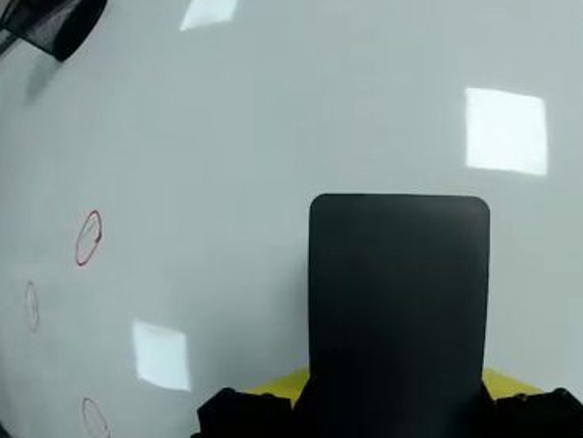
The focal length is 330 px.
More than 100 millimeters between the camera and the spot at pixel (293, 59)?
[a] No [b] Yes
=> b
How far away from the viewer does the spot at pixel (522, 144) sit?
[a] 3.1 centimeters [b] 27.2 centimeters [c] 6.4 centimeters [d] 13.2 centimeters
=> d
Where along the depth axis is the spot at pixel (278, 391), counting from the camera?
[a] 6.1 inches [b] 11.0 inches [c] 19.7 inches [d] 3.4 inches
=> d
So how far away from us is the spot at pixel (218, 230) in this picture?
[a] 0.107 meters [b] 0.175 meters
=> b
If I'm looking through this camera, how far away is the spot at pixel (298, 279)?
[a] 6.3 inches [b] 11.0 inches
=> a
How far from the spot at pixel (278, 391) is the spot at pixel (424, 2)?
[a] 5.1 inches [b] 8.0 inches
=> b
